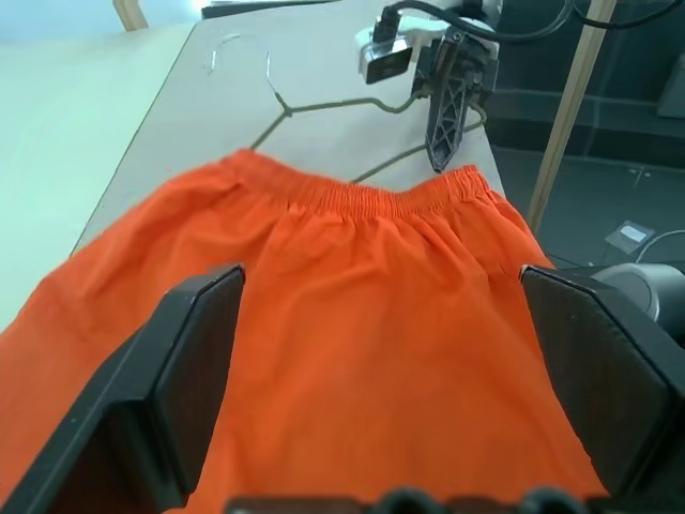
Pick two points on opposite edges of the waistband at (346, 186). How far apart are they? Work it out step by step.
Real size ≈ 19.6 cm
Endpoints: (237, 179), (478, 195)
Apparent size = √((478 - 237)² + (195 - 179)²) = 242 px
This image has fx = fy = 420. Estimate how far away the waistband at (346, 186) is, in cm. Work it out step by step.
Depth = focal length × real size / apparent size = 420 × 19.6 / 242 = 34.0 cm
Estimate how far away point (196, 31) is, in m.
0.64
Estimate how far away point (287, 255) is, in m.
0.31
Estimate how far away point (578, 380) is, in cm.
8.1
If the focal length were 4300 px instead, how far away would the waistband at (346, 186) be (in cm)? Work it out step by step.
Depth = focal length × real size / apparent size = 4300 × 19.6 / 242 = 348.3 cm
